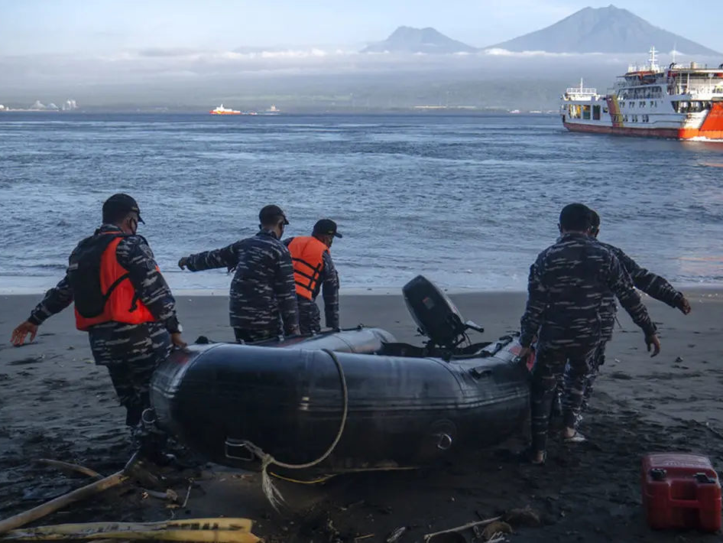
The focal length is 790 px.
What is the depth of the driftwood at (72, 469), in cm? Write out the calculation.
Edges: (36, 459), (103, 476)
Real span ≈ 36.9 cm
Span in the image = √((103 - 36)² + (476 - 459)²) = 69 px
Distance = focal length × real span / span in the image = 790 × 36.9 / 69 = 422.5 cm
